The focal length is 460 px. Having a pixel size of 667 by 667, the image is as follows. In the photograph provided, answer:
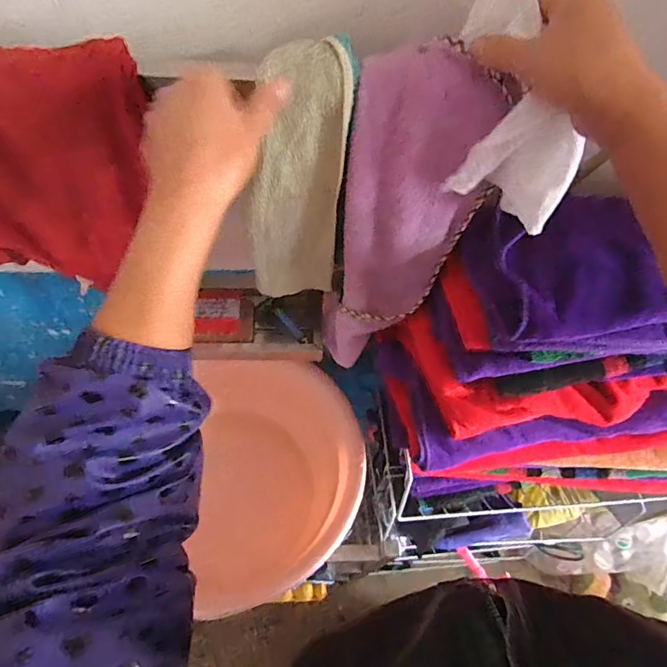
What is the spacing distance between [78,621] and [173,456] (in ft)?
0.27

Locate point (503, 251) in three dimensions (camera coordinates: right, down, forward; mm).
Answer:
(149, -71, 403)

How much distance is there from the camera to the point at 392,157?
0.37 meters

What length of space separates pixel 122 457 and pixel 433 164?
0.998ft

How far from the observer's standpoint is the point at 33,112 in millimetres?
339

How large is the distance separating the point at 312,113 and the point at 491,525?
671 millimetres

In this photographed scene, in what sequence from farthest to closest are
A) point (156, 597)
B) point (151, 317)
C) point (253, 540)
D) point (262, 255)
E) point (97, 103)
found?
point (253, 540) > point (262, 255) > point (97, 103) > point (151, 317) > point (156, 597)

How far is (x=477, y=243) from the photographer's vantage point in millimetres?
431

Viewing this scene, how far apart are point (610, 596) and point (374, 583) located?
0.63 metres

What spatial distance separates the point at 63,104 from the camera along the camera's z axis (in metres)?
0.34

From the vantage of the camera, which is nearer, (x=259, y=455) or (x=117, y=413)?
(x=117, y=413)

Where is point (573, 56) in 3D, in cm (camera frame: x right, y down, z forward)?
(13.8, -15.9, 26.5)

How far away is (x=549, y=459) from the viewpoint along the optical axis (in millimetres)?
496

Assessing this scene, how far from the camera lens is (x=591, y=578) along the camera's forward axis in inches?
47.38

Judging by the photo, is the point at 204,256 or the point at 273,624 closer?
the point at 204,256

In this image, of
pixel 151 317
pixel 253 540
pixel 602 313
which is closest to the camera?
pixel 151 317

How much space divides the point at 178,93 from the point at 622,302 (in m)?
0.37

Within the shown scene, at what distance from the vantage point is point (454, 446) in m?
0.45

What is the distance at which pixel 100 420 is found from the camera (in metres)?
0.23

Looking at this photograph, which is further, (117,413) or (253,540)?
(253,540)

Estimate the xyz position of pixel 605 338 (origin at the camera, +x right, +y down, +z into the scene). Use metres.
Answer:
(0.220, 0.004, 0.373)

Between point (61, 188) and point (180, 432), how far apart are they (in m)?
0.28

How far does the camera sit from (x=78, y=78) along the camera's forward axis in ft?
1.05
